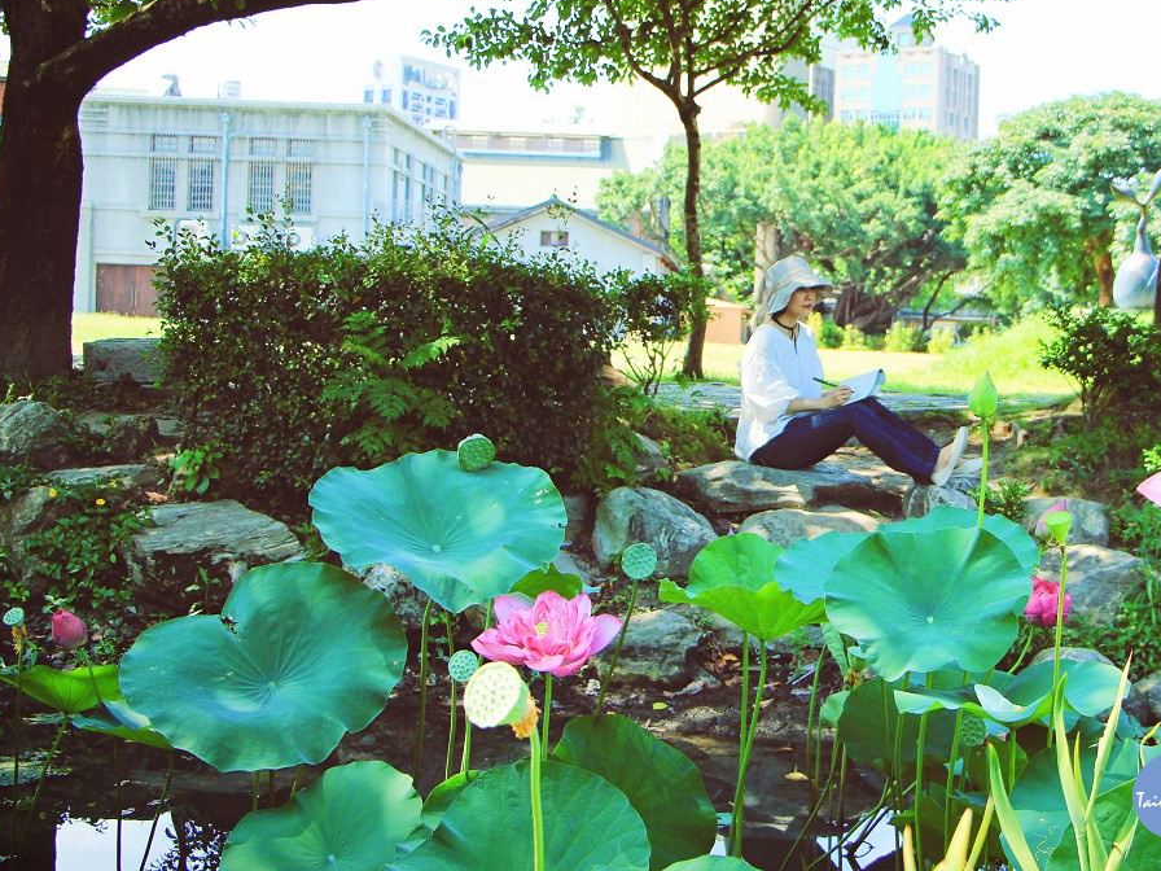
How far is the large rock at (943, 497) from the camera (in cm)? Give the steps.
Endpoints: (903, 505), (975, 500)
Real size ≈ 32.0 cm
Size in pixels = √((975 − 903)² + (505 − 500)²) = 72 px
Focal length ≈ 1150 px
Depth = focal length × real size / size in pixels = 1150 × 32.0 / 72 = 511.1 cm
